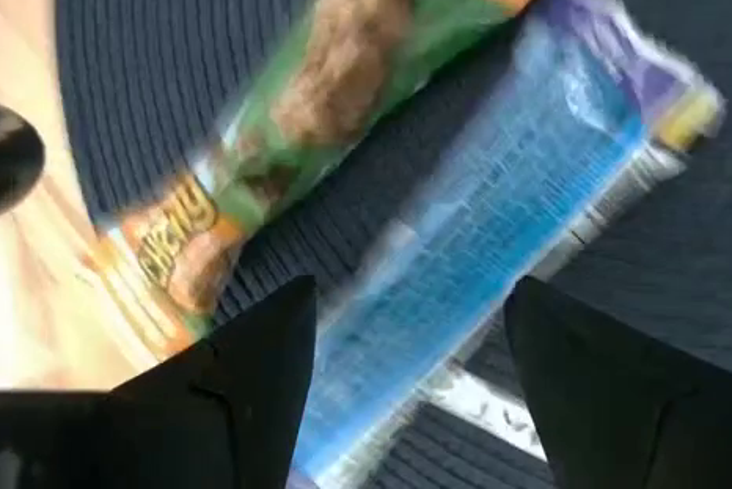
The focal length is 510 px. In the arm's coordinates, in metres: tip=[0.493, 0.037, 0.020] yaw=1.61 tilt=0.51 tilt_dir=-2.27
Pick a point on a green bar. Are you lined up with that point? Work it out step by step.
Green bar: at (318, 121)
Going straight down, the gripper lands at: (430, 291)
Error right in the picture ≈ -0.024 m
Error up in the picture ≈ 0.040 m
Picture right, in the arm's axes = (cos(yaw), sin(yaw)) = (cos(1.61), sin(1.61)) = (-0.039, 0.999)
Picture up, in the arm's axes = (-sin(yaw), cos(yaw)) = (-0.999, -0.039)
Move = error right · picture right + error up · picture up = -0.024 · (-0.039, 0.999) + 0.040 · (-0.999, -0.039) = (-0.039, -0.026) m
New position = tip + move = (0.493, 0.037) + (-0.039, -0.026) = (0.454, 0.011) m
Length of the move = √((-0.039)² + (-0.026)²) = 0.047 m
Lined up (within 0.02 m)? 0.047 ≥ 0.02, so no
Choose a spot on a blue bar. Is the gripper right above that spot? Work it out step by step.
Blue bar: at (492, 263)
Going straight down, the gripper lands at: (430, 291)
Error right in the picture ≈ 0.014 m
Error up in the picture ≈ 0.007 m
Picture right, in the arm's axes = (cos(yaw), sin(yaw)) = (cos(1.61), sin(1.61)) = (-0.039, 0.999)
Picture up, in the arm's axes = (-sin(yaw), cos(yaw)) = (-0.999, -0.039)
Move = error right · picture right + error up · picture up = 0.014 · (-0.039, 0.999) + 0.007 · (-0.999, -0.039) = (-0.008, 0.014) m
New position = tip + move = (0.493, 0.037) + (-0.008, 0.014) = (0.485, 0.051) m
Length of the move = √((-0.008)² + 0.014²) = 0.016 m
Lined up (within 0.02 m)? 0.016 < 0.02, so yes
